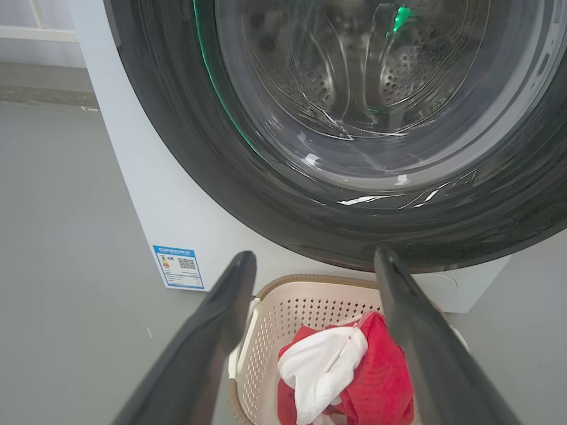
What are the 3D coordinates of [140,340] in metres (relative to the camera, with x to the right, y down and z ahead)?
(-0.235, 0.212, 0.512)

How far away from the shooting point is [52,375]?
18.38 inches

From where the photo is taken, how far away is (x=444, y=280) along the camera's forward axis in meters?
0.477

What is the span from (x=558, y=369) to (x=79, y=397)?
0.855 metres

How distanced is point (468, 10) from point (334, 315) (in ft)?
1.525

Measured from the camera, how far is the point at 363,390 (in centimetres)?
36.7

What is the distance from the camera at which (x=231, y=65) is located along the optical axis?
324 millimetres

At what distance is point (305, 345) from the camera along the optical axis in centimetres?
40.3

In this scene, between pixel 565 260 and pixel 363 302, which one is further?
pixel 565 260

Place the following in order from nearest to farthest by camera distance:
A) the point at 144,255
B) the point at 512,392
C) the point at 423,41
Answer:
the point at 423,41 < the point at 512,392 < the point at 144,255

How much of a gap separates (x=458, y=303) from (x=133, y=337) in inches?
22.71

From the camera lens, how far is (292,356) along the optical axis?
40.9 cm

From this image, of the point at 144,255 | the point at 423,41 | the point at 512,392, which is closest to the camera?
the point at 423,41

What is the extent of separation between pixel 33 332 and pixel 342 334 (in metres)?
0.502

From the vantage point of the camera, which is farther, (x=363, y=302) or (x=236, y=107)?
(x=363, y=302)

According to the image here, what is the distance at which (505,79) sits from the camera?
0.298 m

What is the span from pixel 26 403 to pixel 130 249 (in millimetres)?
295

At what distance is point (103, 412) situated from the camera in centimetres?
43.2

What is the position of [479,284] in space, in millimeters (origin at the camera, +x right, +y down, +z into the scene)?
(339, 124, 464)

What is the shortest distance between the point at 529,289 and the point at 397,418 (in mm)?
563

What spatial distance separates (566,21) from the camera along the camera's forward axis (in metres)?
0.241

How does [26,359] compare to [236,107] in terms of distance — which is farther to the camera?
[26,359]

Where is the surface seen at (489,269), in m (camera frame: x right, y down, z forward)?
(0.336, 0.093, 0.437)
